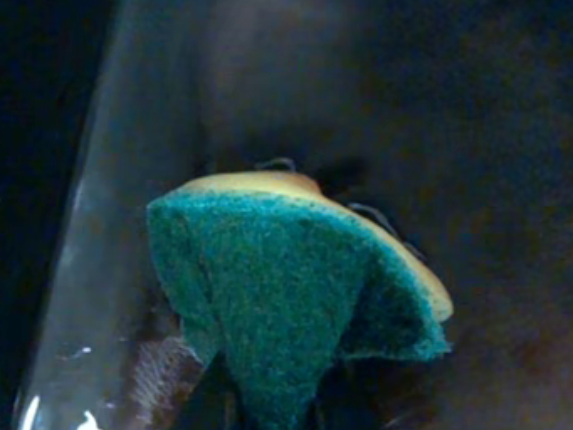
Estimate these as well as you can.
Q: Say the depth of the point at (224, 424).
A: Approx. 0.069 m.
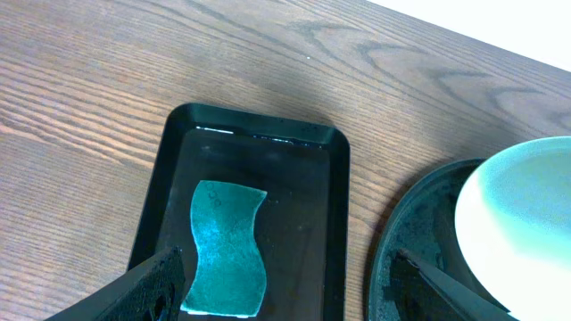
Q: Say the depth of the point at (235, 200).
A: Approx. 0.276 m.
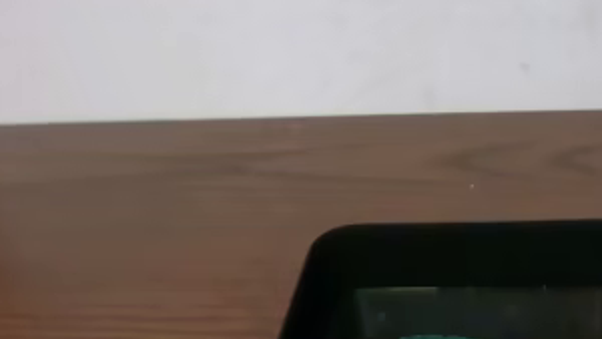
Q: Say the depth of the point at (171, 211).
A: Approx. 0.516 m.
